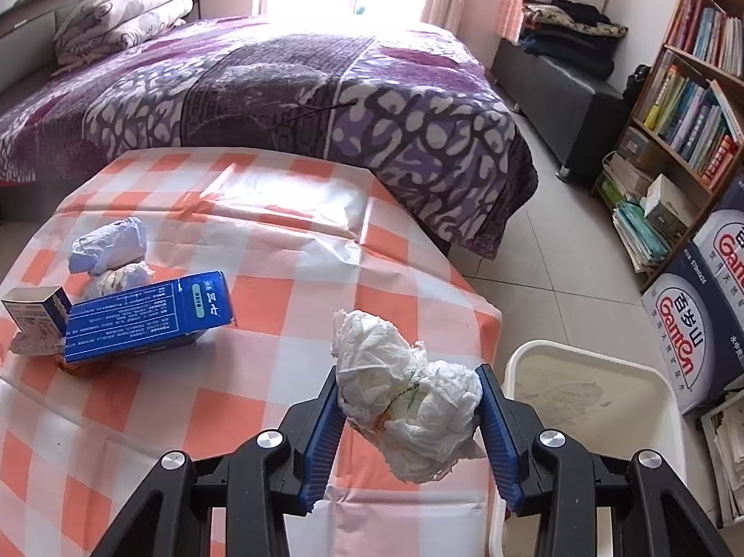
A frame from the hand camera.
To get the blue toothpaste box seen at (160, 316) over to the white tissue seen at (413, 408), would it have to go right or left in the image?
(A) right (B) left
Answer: (A)
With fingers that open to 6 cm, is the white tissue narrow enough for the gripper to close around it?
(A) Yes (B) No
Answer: (A)
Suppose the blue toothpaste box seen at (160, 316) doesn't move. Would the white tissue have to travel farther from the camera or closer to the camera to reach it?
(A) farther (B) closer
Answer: (A)
